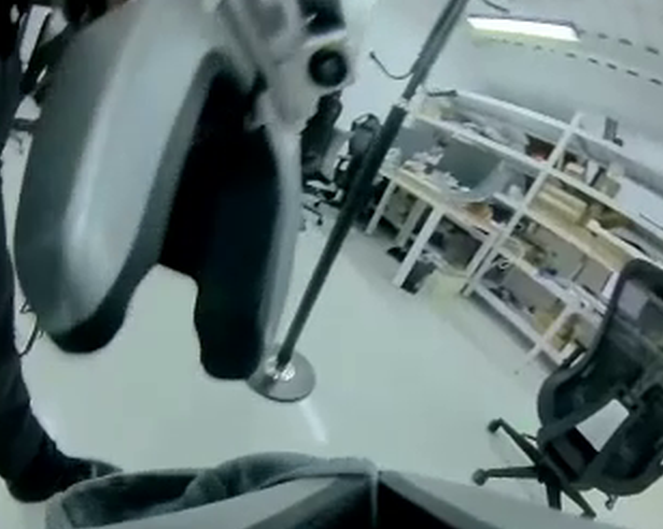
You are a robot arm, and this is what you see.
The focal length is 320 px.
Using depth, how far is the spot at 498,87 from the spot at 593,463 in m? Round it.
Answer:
4.6 metres.
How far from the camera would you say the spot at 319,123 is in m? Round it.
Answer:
2.4 metres.
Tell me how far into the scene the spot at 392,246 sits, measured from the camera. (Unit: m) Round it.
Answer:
3.4 metres.
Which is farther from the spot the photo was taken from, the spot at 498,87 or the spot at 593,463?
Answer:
The spot at 498,87.
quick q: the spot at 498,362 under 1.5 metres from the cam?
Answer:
Nope.
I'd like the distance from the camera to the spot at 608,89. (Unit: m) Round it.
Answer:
2.5 metres.
